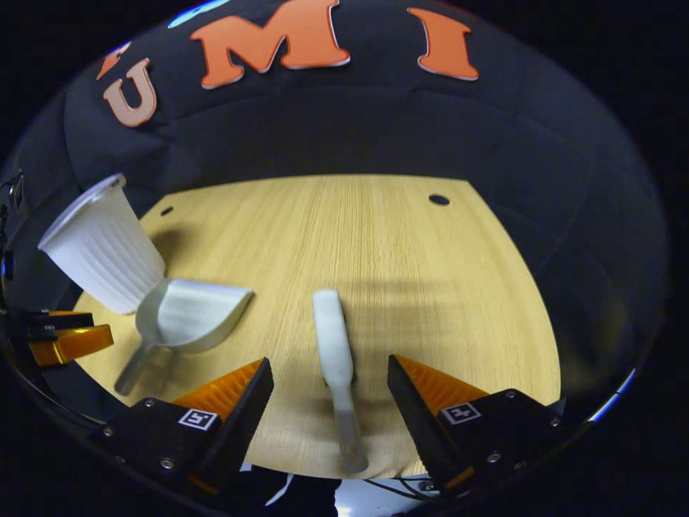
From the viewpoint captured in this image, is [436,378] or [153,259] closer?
[436,378]

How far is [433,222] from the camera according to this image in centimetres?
41.9

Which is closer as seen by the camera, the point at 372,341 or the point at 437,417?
the point at 437,417

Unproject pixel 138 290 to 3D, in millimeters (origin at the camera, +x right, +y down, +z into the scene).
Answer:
(-335, 58, 257)

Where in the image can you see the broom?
[335, 359]

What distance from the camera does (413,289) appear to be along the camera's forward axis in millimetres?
304

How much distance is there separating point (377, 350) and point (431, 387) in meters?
0.148

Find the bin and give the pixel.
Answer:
[101, 247]

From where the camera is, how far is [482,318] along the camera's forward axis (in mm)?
263

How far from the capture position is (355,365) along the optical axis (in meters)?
0.228

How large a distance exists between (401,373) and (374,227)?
320mm

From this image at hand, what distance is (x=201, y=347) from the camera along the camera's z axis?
0.724 feet

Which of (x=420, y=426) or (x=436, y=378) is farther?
(x=436, y=378)

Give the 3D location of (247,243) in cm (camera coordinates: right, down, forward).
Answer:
(-17.2, -3.1, 38.4)

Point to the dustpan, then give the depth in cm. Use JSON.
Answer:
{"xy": [184, 316], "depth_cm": 26.2}

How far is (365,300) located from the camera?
293 millimetres

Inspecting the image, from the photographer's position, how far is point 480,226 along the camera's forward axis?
16.25 inches

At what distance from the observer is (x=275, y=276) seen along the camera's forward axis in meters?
0.326

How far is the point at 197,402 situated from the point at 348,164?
1.968 feet

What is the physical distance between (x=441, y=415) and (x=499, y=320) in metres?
0.259
